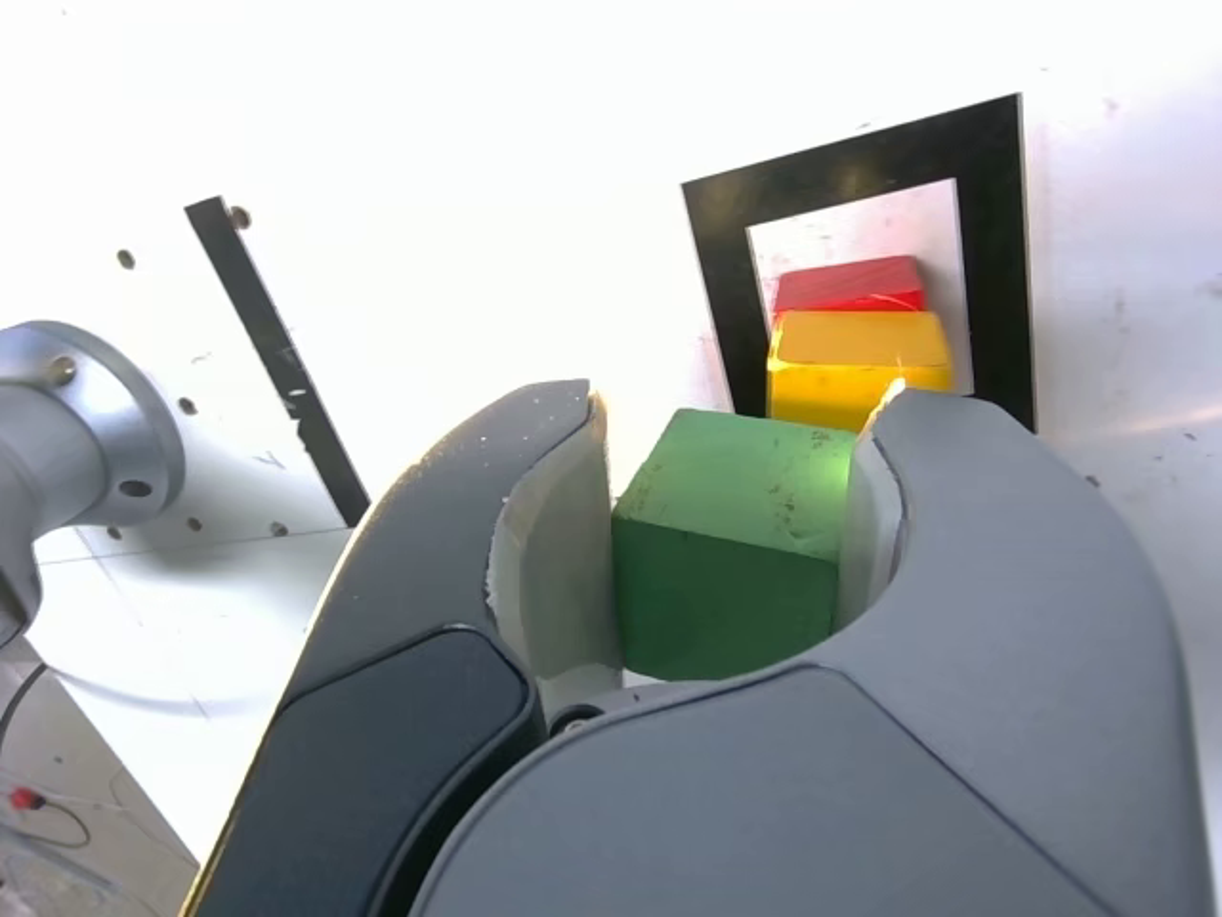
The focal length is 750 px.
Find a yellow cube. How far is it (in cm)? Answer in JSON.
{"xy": [833, 362], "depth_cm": 16.5}
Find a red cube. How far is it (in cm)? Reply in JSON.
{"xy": [884, 285], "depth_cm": 20.8}
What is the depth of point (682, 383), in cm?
27.1
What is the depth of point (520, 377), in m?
0.287
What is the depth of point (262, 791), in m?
0.062
